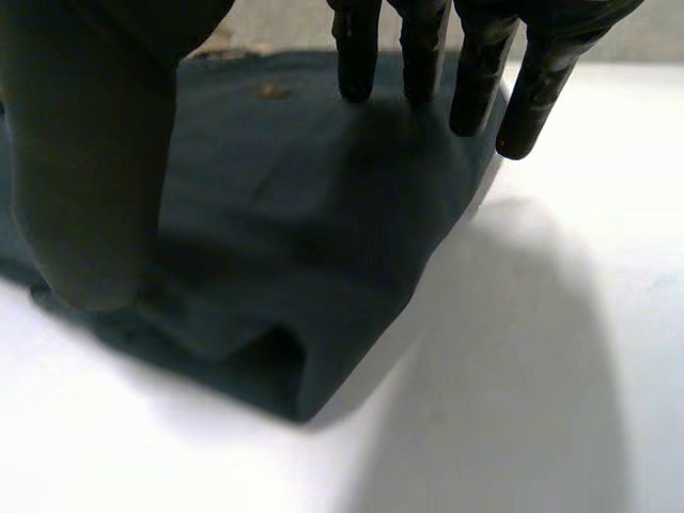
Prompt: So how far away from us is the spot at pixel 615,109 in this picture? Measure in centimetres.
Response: Roughly 36.2 centimetres from the viewpoint.

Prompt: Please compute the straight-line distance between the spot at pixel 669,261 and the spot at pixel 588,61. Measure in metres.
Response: Roughly 0.533 metres.

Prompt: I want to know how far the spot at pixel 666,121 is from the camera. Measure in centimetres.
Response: The spot at pixel 666,121 sits about 32.6 centimetres away.

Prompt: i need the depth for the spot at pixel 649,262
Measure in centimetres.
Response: About 17.2 centimetres from the camera.

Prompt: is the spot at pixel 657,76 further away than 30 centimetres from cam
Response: Yes.

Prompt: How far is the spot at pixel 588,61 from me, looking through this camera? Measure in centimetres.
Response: The camera is 58.0 centimetres from the spot at pixel 588,61.

